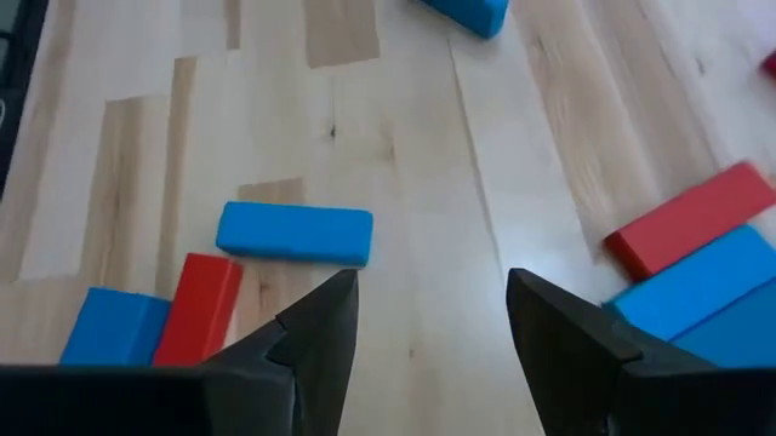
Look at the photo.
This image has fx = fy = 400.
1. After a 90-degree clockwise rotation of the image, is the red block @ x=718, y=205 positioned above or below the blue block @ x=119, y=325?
Below.
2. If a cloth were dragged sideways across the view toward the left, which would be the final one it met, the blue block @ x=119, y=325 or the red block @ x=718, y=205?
The blue block.
